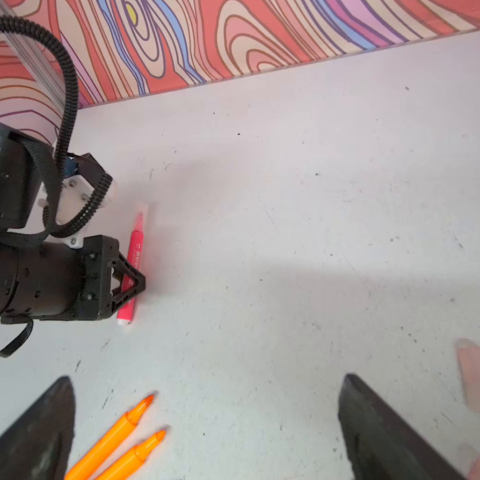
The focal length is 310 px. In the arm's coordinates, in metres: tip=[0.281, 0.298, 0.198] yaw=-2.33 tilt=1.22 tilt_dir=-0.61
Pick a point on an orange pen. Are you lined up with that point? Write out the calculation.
Orange pen: pixel (90, 462)
Going straight down, the gripper lands at: (299, 465)
Gap right in the image ≈ -0.175 m
Gap up in the image ≈ 0.004 m
Image right, in the arm's axes = (cos(yaw), sin(yaw)) = (cos(-2.33), sin(-2.33)) = (-0.688, -0.725)
Image up, in the arm's axes = (-sin(yaw), cos(yaw)) = (0.725, -0.688)
Move = gap right * image right + gap up * image up = -0.175 * (-0.688, -0.725) + 0.004 * (0.725, -0.688) = (0.123, 0.124) m
New position = tip + move = (0.281, 0.298) + (0.123, 0.124) = (0.404, 0.422) m
Distance to move = sqrt(0.123^2 + 0.124^2) = 0.175 m
Lined up (within 0.02 m)? 0.175 >= 0.02, so no
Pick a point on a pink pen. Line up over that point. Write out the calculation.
Pink pen: pixel (134, 244)
Going straight down, the gripper lands at: (299, 465)
Gap right in the image ≈ -0.168 m
Gap up in the image ≈ 0.217 m
Image right, in the arm's axes = (cos(yaw), sin(yaw)) = (cos(-2.33), sin(-2.33)) = (-0.688, -0.725)
Image up, in the arm's axes = (-sin(yaw), cos(yaw)) = (0.725, -0.688)
Move = gap right * image right + gap up * image up = -0.168 * (-0.688, -0.725) + 0.217 * (0.725, -0.688) = (0.273, -0.027) m
New position = tip + move = (0.281, 0.298) + (0.273, -0.027) = (0.554, 0.271) m
Distance to move = sqrt(0.273^2 + (-0.027)^2) = 0.274 m
Lined up to begin with (within 0.02 m)? 0.274 >= 0.02, so no
